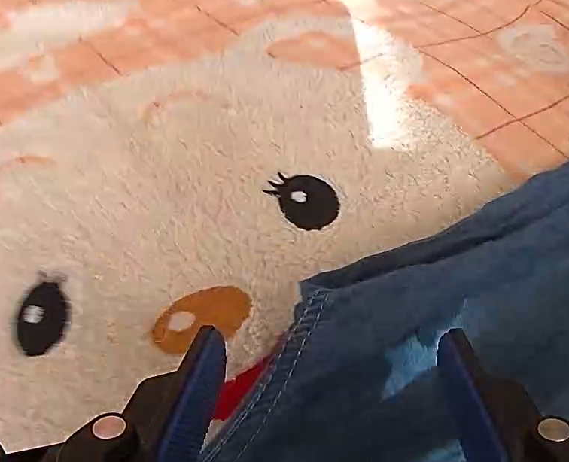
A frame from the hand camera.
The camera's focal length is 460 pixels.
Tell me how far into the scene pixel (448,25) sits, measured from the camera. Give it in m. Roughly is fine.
0.29 m

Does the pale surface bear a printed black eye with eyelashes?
Yes, it does.

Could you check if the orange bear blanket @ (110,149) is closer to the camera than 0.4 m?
yep

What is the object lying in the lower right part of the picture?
It is a blue denim garment.

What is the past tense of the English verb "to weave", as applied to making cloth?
Wove

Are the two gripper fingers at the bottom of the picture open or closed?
The gripper fingers are open.

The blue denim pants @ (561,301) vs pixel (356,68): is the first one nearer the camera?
yep

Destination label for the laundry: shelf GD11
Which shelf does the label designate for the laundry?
The label designates shelf GD11.

